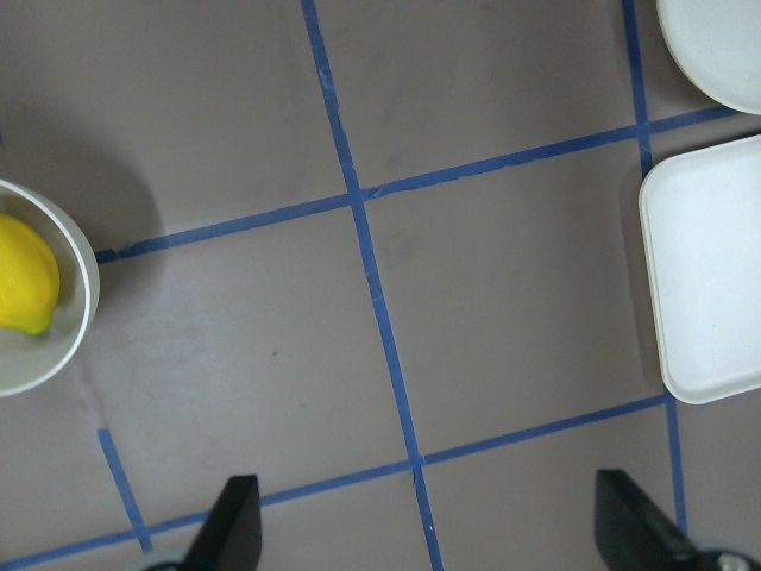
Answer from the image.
sideways offset the bowl seen at [30, 357] vs gripper
A: 0.264 metres to the right
B: 0.264 metres to the left
B

How far ahead of the fingertips, along the approach axis, is the bowl seen at [30, 357]?
A: 0.232 metres
B: 0.123 metres
A

